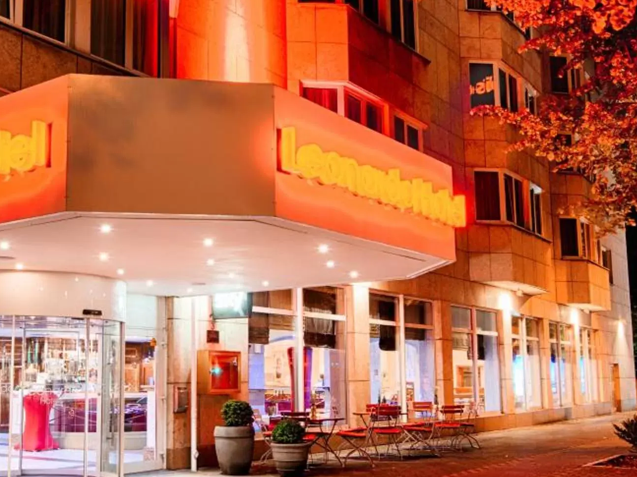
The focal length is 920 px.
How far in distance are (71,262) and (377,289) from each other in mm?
10717

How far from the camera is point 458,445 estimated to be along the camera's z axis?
21.9m

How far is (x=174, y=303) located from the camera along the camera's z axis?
17298 mm

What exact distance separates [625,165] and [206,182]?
54.6 ft

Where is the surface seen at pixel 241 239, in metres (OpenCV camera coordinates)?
(-0.97, 0.01, 11.48)

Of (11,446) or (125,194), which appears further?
(11,446)

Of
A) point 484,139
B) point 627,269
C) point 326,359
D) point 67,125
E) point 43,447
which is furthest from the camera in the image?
point 627,269

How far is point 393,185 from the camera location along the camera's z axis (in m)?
12.8

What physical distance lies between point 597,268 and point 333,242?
24.2m

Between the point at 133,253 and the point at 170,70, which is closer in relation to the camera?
the point at 133,253

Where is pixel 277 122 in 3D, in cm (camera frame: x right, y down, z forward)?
(-46, -128, 1014)

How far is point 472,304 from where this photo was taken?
2685 centimetres

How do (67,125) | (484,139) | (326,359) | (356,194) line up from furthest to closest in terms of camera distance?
1. (484,139)
2. (326,359)
3. (356,194)
4. (67,125)

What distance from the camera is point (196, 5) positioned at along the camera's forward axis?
17813mm

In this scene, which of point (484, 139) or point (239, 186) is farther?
point (484, 139)

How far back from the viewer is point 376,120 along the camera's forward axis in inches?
858

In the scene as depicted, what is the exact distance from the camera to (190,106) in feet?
32.0

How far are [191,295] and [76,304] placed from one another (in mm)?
3587

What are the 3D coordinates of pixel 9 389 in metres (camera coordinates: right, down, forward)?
(-4.65, 2.26, 13.78)

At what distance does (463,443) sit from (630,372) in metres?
24.6

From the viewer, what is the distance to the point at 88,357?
47.2 ft

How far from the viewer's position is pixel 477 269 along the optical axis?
26.8 m

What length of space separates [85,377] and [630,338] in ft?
119
